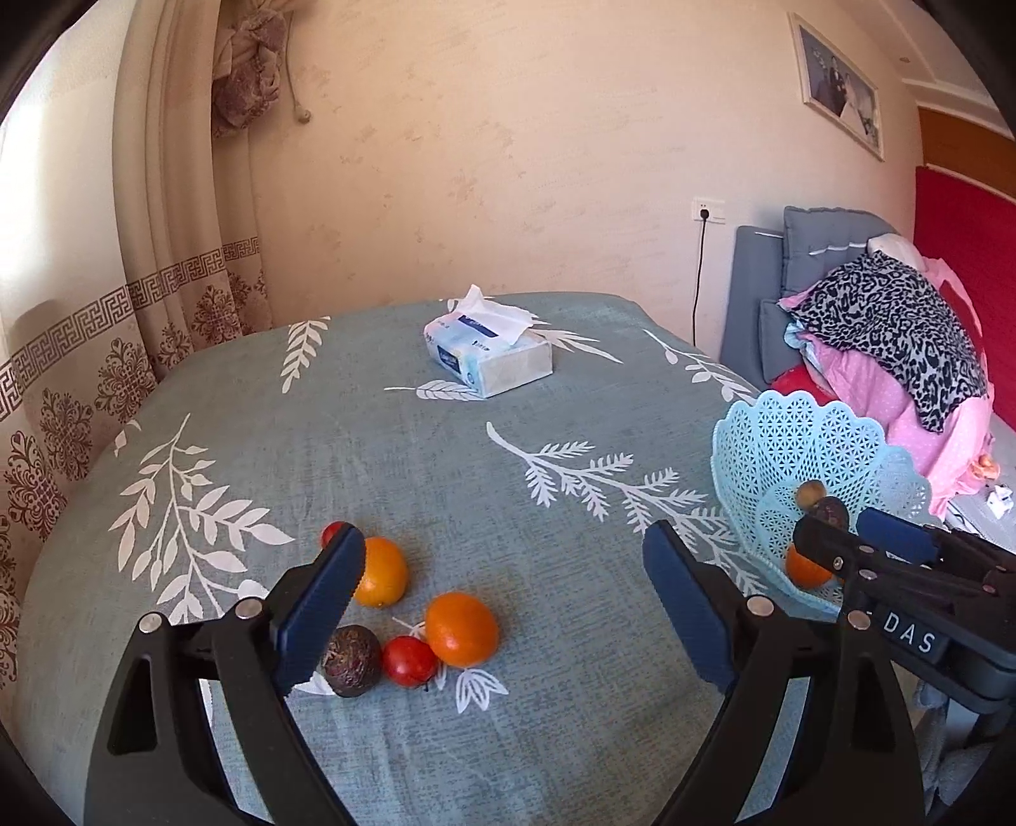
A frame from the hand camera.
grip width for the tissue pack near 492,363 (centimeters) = 6.6
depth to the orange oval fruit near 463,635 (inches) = 6.6
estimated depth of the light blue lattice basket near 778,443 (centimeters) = 27.6
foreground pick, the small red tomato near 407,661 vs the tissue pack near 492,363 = small red tomato
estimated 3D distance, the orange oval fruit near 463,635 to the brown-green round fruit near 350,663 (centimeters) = 5.8
